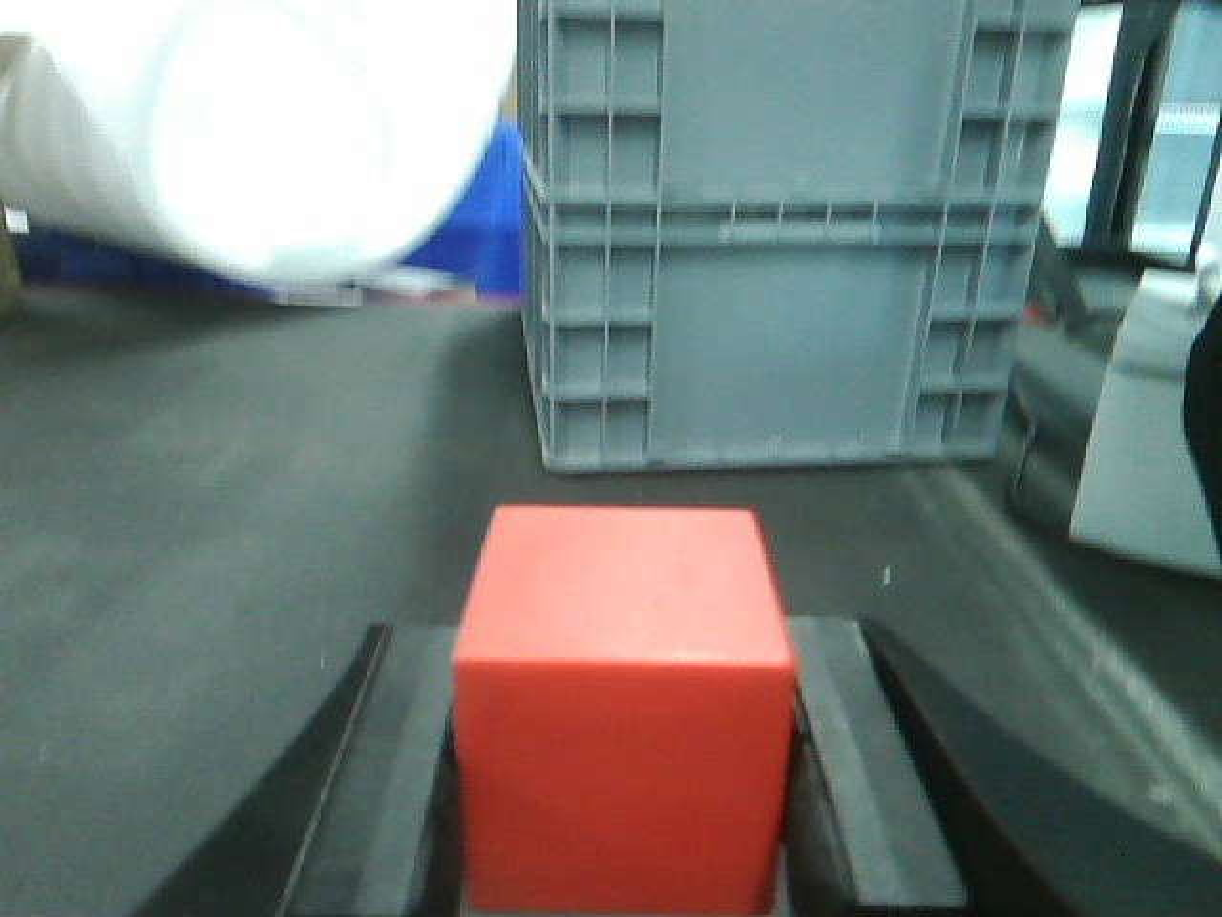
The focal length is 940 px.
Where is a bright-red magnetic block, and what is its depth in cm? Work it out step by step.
Pixel: (623, 698)
Edges: (454, 706), (794, 713)
Apparent size = √((794 - 454)² + (713 - 706)²) = 340 px
Actual size ≈ 3.2 cm
Distance = focal length · actual size / apparent size = 940 · 3.2 / 340 = 8.8 cm
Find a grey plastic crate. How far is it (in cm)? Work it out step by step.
Pixel: (772, 232)
Edges: (780, 462), (782, 210)
Apparent size = √((782 - 780)² + (462 - 210)²) = 252 px
Actual size ≈ 21.0 cm
Distance = focal length · actual size / apparent size = 940 · 21.0 / 252 = 78.3 cm
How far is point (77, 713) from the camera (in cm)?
49.3
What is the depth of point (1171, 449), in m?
0.61
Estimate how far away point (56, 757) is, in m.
0.46
